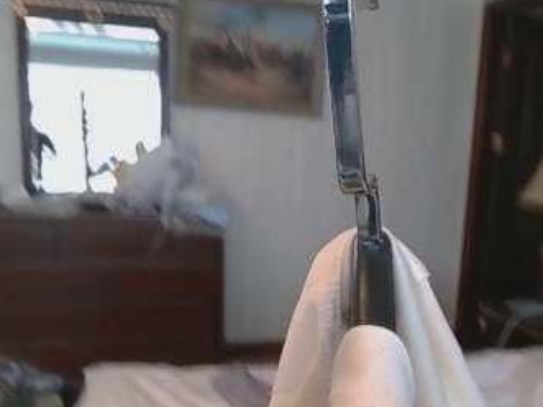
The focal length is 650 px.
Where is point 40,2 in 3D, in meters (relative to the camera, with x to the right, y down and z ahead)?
(-1.029, -0.888, 3.152)

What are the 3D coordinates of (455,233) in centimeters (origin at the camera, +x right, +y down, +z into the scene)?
(109.4, 18.0, 379.4)

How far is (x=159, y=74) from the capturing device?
330.8cm

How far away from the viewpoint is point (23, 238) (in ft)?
9.269

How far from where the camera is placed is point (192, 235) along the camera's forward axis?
117.36 inches

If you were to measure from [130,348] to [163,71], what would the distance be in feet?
4.409

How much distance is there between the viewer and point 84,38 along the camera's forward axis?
321.1 centimetres

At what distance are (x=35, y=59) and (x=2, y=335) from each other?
1.258 metres

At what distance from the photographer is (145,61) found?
3.287 metres

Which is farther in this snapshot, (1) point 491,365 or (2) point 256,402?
(1) point 491,365

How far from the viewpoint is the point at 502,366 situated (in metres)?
1.768

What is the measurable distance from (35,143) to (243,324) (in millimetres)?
1372

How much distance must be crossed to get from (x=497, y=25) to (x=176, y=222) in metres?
2.081

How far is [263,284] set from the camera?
3564 millimetres

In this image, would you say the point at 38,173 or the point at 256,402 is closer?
the point at 256,402

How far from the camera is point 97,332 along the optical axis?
115.26 inches

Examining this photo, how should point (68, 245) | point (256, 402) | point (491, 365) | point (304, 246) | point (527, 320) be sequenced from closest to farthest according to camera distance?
point (256, 402) → point (491, 365) → point (527, 320) → point (68, 245) → point (304, 246)
